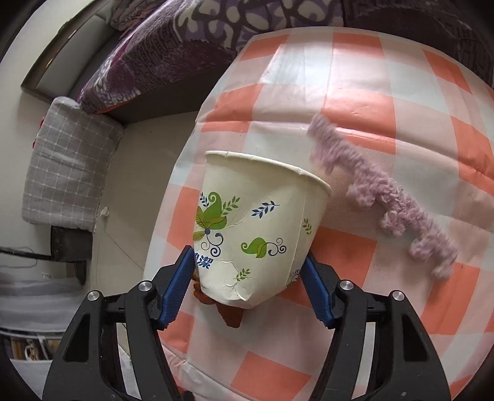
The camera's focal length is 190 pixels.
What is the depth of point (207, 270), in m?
0.096
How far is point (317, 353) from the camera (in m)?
0.096
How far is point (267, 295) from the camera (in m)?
0.090
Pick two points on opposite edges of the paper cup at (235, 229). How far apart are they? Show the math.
Real size ≈ 6.2 cm
Opposite edges: (195, 221), (310, 244)
Apparent size = √((310 − 195)² + (244 − 221)²) = 117 px
